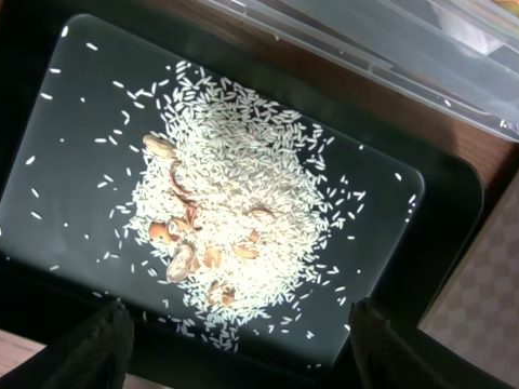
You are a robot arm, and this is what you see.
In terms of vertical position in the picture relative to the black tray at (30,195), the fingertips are further down.
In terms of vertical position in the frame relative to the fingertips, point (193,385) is further down.
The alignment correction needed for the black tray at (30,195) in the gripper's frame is 0.126 metres to the left and 0.022 metres down.
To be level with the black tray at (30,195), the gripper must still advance 0.121 metres.
